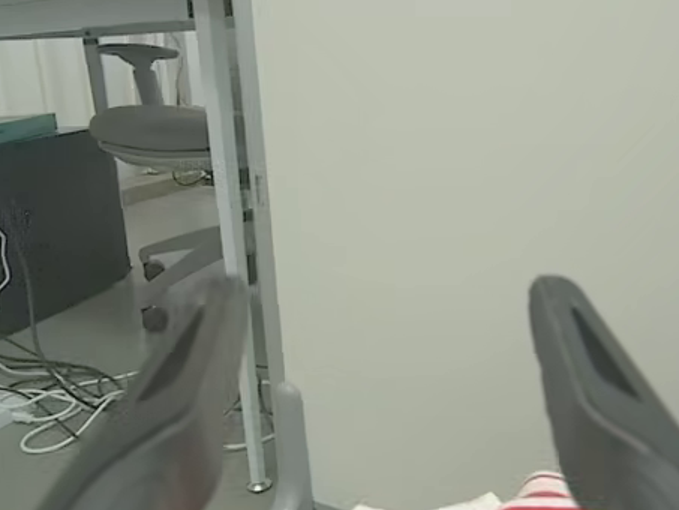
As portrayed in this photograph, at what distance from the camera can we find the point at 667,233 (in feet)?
2.032

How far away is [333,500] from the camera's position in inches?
36.97

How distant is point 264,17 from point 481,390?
46.5cm

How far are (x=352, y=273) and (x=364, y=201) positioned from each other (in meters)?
0.087

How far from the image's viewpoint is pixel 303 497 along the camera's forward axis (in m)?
0.960

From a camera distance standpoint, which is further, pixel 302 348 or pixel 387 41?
pixel 302 348

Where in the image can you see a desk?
[39, 0]

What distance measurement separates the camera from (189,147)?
1.634 m

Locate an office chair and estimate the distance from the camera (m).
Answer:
(153, 134), 1.692 m

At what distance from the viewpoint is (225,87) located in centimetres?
93.0

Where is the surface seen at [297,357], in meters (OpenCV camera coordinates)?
(-0.049, 0.128, 0.911)

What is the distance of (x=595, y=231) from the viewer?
656 mm

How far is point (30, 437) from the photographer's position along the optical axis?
1.336 meters

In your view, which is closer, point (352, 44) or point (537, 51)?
point (537, 51)

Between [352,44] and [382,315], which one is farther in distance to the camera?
[382,315]

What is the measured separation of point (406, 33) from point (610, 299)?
322mm

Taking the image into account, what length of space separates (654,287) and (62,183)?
1603 millimetres

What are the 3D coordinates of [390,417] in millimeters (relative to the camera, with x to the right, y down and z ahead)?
(61, 191, 854)

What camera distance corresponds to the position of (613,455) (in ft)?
0.242
